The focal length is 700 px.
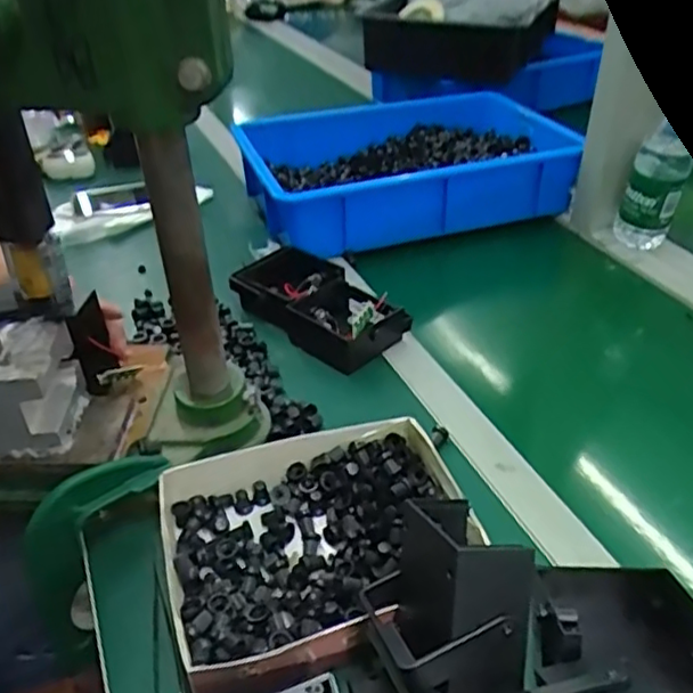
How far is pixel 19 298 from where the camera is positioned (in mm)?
527

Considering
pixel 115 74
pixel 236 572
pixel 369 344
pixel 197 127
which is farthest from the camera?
pixel 197 127

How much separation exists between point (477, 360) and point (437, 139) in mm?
314

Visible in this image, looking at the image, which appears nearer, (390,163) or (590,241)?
(590,241)

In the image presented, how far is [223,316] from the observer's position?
731mm

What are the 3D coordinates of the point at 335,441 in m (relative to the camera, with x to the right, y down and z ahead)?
(-0.008, 0.074, 0.545)

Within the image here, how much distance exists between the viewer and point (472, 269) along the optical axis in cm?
90.2

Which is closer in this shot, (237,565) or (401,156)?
(237,565)

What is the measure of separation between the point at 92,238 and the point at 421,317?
423 mm

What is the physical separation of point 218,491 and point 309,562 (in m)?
0.093

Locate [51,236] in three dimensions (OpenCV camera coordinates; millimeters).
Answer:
(-210, -79, 503)

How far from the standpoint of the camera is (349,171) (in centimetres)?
97.4

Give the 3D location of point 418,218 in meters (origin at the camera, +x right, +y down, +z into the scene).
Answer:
(0.085, -0.151, 0.828)

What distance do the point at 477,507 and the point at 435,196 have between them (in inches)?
15.30

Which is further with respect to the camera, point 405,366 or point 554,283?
point 554,283

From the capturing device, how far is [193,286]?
0.502 metres

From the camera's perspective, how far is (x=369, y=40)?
1.126 meters

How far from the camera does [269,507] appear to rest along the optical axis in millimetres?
527

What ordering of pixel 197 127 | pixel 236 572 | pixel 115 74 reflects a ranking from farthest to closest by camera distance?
pixel 197 127
pixel 236 572
pixel 115 74

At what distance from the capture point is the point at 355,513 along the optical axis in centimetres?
50.7

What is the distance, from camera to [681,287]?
750 mm

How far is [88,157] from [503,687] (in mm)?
960

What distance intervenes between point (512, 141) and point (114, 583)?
0.765 metres
